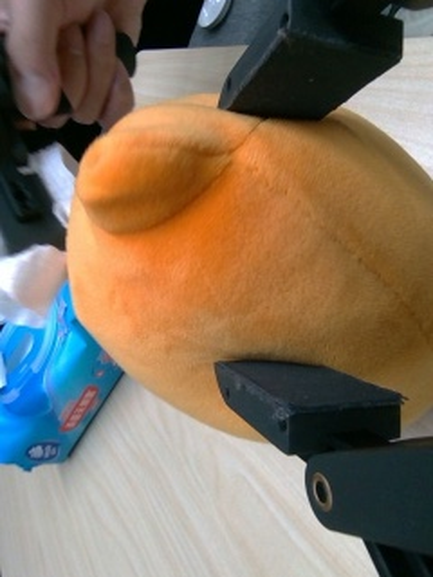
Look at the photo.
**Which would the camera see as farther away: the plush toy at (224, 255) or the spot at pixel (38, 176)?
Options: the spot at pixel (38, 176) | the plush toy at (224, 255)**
the spot at pixel (38, 176)

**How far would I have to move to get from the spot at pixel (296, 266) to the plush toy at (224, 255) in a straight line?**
0.015 metres

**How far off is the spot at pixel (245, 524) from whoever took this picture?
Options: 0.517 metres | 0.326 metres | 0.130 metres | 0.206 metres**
0.206 metres

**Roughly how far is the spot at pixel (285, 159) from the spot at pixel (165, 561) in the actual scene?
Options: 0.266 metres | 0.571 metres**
0.266 metres

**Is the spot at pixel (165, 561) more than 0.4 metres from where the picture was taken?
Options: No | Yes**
No

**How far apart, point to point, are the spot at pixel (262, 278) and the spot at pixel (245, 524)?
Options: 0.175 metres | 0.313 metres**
0.175 metres

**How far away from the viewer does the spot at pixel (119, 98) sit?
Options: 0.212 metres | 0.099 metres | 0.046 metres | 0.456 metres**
0.212 metres

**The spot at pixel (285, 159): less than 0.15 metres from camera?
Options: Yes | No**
Yes

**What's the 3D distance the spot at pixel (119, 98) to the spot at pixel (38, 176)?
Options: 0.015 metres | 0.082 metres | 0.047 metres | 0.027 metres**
0.082 metres

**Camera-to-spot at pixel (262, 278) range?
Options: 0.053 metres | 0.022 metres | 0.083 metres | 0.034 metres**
0.083 metres

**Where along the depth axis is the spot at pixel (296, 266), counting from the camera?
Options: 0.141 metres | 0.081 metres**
0.081 metres

